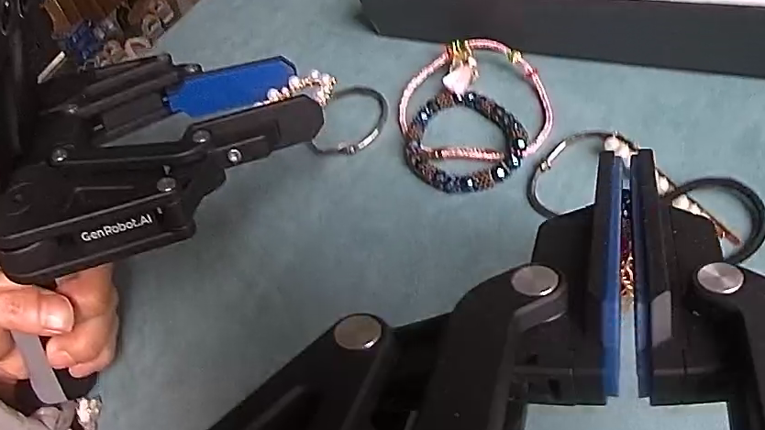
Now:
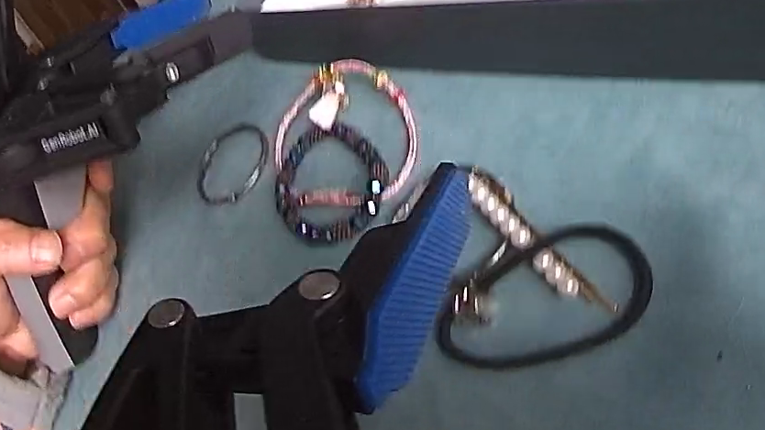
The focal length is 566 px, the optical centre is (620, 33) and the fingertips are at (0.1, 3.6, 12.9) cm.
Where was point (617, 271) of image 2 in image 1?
[740, 214]
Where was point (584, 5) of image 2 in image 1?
[708, 10]
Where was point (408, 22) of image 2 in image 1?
[540, 10]
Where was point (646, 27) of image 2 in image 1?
[758, 33]
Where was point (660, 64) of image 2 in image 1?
out of view
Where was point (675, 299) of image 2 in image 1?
out of view
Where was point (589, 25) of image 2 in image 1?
[710, 27]
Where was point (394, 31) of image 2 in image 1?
[526, 16]
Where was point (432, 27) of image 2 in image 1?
[563, 16]
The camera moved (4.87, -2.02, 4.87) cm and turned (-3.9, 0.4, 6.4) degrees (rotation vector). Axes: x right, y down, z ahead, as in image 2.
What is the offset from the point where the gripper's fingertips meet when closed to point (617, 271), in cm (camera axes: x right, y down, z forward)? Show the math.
In image 1: (740, 214)
Lens distortion: small
Corrected for the turn = (740, 214) rotated by (3.9, -0.4, -6.4) degrees = (751, 158)
Shift in x = 751 − 617 = 134 px
Pixels from centre = 751 − 620 = 131 px
Depth = (focal length × move right − pixels from centre × move ahead) / shift = (566 × 4.87 − 131 × 4.87) / 134 = (2756.42 − 637.97) / 134 = 2118.45 / 134 = 15.8 cm
Right of the camera ≈ -0.1 cm
Down from the camera ≈ 7.1 cm
Offset = (right, down, depth) − fingertips = (-0.1, 7.1, 15.8) − (0.1, 3.6, 12.9) = (-0.2, 3.5, 2.9) cm
Between the fingers? no
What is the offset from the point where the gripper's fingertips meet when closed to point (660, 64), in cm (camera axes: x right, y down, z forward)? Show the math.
In image 1: out of view, so can't triangulate
Estimated depth ≈ 19.0 cm
Right of the camera = (x − centre x) × depth / focal length = (660 − 620) × 19.0 / 566 = 1.3 cm
Down from the camera = (y − centre y) × depth / focal length = (64 − 33) × 19.0 / 566 = 1.0 cm
Offset = (right, down, depth) − fingertips = (1.3, 1.0, 19.0) − (0.1, 3.6, 12.9) = (1.2, -2.6, 6.1) cm
Between the fingers? no
